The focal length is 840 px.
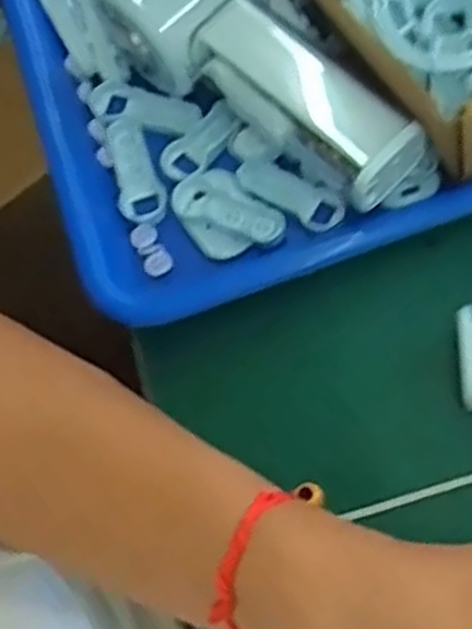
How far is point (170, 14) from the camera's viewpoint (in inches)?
14.28

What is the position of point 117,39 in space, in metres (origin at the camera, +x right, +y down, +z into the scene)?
(-0.052, -0.124, 0.389)

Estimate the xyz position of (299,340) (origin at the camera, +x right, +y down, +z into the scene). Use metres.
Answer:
(0.030, 0.012, 0.384)

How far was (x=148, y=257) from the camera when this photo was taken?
375 mm

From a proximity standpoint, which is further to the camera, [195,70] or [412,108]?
[195,70]

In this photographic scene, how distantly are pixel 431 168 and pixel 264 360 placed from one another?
115 mm

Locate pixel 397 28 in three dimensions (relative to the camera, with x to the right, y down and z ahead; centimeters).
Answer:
(6.2, -11.0, 31.5)

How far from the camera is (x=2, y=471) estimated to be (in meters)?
0.281

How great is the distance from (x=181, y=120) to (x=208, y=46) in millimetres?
41

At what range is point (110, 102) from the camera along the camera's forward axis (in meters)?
0.400

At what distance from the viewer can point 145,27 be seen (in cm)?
36.0

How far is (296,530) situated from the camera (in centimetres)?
23.4

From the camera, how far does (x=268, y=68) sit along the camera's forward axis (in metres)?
0.378

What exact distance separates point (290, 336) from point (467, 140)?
0.124m

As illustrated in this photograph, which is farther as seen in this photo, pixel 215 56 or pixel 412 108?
pixel 215 56

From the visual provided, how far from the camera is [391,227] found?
34.1cm

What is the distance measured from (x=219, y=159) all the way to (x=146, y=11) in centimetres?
6.9

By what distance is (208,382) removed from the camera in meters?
0.396

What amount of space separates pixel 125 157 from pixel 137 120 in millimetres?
20

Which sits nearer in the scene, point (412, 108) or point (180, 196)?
point (412, 108)

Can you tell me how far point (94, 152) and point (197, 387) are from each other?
115mm
